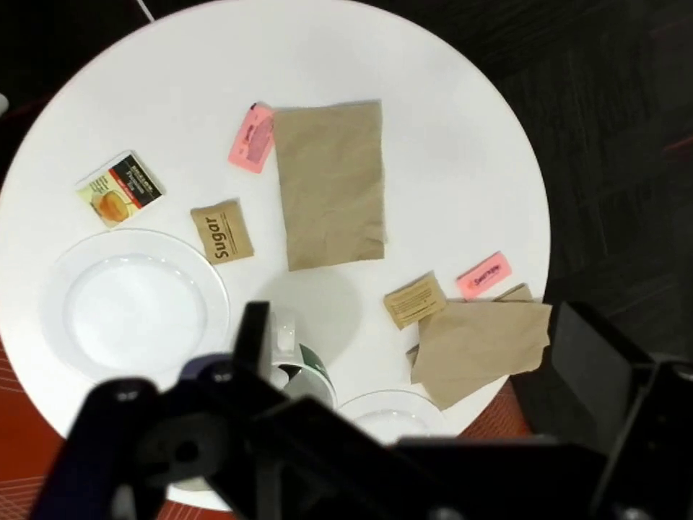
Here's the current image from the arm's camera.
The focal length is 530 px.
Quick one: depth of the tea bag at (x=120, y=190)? approximately 49.2 cm
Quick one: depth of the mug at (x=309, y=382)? approximately 55.8 cm
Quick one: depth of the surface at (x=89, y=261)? approximately 50.6 cm
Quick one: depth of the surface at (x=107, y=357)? approximately 54.6 cm
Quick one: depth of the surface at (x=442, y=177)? approximately 56.3 cm
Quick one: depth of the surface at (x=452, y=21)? approximately 125.2 cm
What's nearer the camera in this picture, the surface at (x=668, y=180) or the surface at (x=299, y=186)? the surface at (x=299, y=186)
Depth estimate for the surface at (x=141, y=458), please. approximately 9.4 cm
